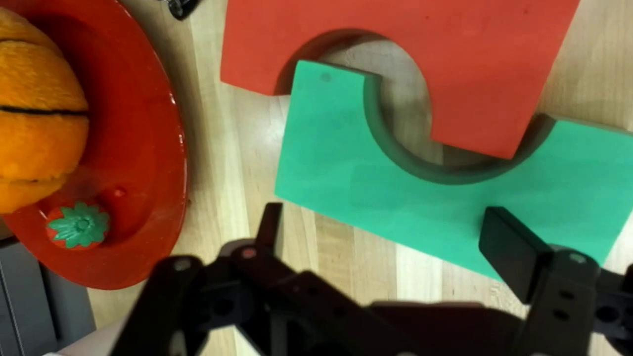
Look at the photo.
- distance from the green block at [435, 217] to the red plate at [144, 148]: 0.227 m
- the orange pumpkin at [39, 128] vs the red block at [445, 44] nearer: the red block
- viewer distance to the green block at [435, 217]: 0.169 m
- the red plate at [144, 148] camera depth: 0.285 m
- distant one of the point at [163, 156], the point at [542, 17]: the point at [163, 156]
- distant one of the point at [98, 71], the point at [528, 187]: the point at [98, 71]
